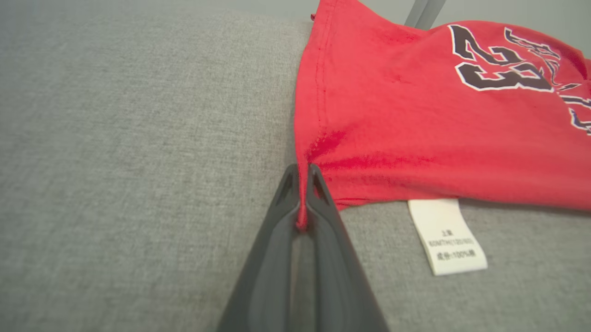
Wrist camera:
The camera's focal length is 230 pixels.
> Point to a white care label, then give the depth in meters. If something is missing from the image, reply "None".
<447, 234>, 0.097 m
> How far off is pixel <205, 144> from whoever took this picture?
Approx. 0.108 m
> From this vantage point, how far off is pixel <184, 91>?
Approx. 0.130 m
